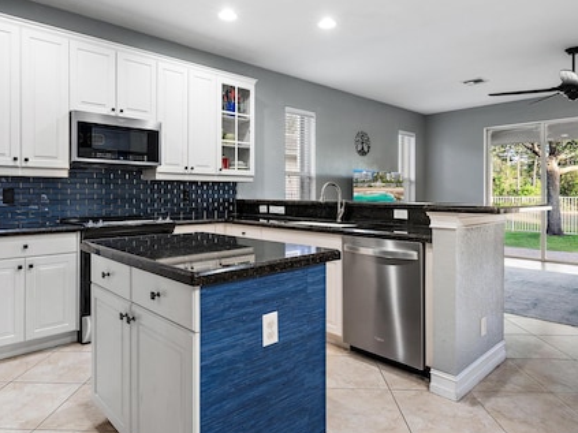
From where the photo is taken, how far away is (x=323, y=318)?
180cm

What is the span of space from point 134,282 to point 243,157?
3.17 m

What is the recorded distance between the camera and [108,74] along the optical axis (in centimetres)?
349

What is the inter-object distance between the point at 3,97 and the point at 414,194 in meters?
7.22

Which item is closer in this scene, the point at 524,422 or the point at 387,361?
the point at 524,422

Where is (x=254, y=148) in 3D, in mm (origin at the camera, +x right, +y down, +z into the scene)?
(-421, -839, 5027)

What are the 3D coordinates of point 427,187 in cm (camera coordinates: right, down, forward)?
(280, -60, 855)

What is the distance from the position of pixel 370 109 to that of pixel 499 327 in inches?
193

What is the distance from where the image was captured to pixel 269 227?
3703mm

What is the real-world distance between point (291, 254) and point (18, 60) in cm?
275

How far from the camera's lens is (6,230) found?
291 cm

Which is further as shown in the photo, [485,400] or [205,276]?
[485,400]

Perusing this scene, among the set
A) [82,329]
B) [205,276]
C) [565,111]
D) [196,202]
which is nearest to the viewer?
[205,276]

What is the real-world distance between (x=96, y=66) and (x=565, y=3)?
4.01 meters

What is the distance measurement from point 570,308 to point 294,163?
357 centimetres

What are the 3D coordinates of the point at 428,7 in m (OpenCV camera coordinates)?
(1.22, -1.84, 3.61)

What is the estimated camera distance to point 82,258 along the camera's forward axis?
10.4 ft

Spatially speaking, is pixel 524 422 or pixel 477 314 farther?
pixel 477 314

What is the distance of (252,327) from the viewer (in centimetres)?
151

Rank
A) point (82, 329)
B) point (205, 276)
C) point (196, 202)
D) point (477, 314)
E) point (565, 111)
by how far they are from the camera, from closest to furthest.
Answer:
1. point (205, 276)
2. point (477, 314)
3. point (82, 329)
4. point (196, 202)
5. point (565, 111)

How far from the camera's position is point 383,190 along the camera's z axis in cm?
654

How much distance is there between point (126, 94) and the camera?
11.8 ft

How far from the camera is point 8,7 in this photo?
3.21 metres
